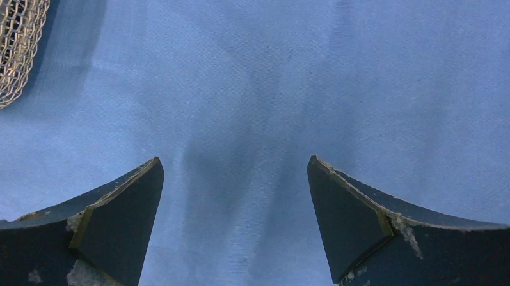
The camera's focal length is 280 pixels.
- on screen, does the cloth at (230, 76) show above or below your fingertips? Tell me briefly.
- The cloth at (230, 76) appears above the fingertips in the 2D image.
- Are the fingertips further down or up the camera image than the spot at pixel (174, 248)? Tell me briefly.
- In the camera image, the fingertips appear further up.
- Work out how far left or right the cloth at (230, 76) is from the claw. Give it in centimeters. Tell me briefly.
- For the cloth: 0.3 centimetres left.
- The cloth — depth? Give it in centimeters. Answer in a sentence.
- The camera is 18.0 centimetres from the cloth.
